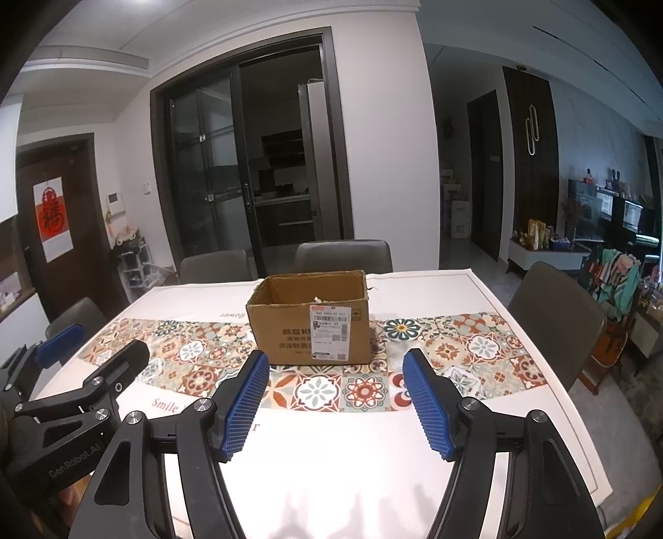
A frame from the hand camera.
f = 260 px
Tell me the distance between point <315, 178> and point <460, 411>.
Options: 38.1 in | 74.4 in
74.4 in
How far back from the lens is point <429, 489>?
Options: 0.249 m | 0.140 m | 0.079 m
0.249 m
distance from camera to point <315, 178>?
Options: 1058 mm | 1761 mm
1761 mm
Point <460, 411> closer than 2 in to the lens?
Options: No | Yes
No
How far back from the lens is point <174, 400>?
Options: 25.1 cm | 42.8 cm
42.8 cm
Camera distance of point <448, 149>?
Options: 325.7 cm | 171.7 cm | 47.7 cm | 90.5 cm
325.7 cm
